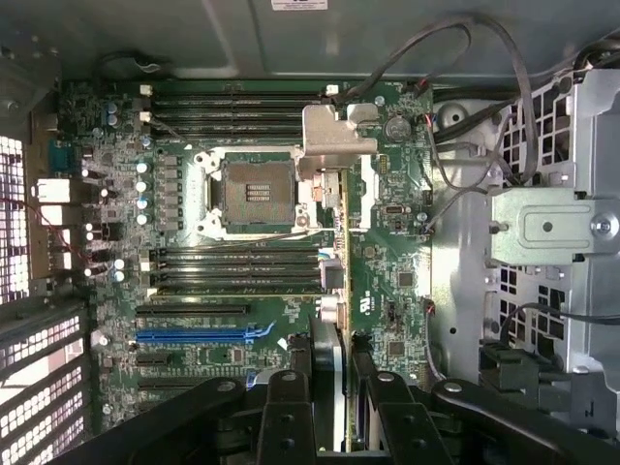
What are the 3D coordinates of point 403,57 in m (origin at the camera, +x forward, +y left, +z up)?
(0.267, -0.067, 0.127)

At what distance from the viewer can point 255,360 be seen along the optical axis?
317 mm

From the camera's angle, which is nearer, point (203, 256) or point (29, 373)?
point (29, 373)

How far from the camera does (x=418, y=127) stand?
0.312 metres

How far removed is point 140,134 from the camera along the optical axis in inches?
12.04

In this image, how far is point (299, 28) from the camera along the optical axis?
229 mm

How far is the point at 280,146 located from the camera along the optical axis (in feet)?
1.011

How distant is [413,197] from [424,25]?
131 mm

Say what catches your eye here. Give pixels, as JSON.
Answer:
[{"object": "gpu", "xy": [335, 208]}, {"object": "silver bracket", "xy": [334, 131]}]

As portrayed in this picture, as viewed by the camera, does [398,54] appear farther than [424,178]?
No

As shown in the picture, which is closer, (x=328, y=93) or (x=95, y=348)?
(x=328, y=93)

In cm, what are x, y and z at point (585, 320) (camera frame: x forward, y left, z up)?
(23.7, -17.4, -5.2)

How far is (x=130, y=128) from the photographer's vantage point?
1.002 feet

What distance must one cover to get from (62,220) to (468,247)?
32.9 centimetres

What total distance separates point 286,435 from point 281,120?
26.6 centimetres

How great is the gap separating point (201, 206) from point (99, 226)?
0.271ft

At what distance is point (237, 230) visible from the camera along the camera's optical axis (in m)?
0.310

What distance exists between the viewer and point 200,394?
96 mm
